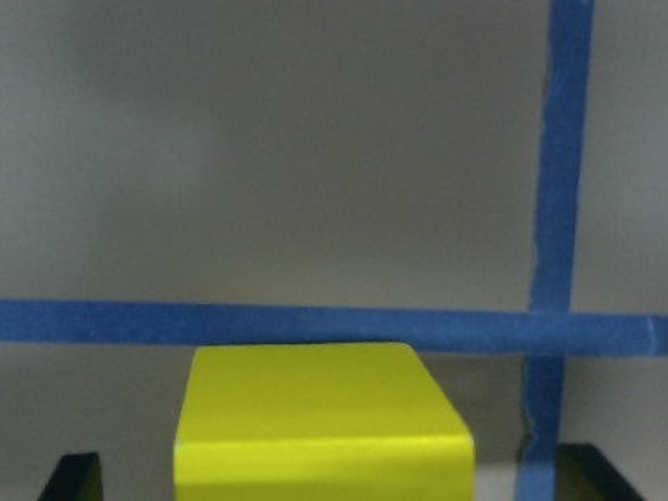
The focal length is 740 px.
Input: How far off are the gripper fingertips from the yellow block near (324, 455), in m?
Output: About 0.045 meters.
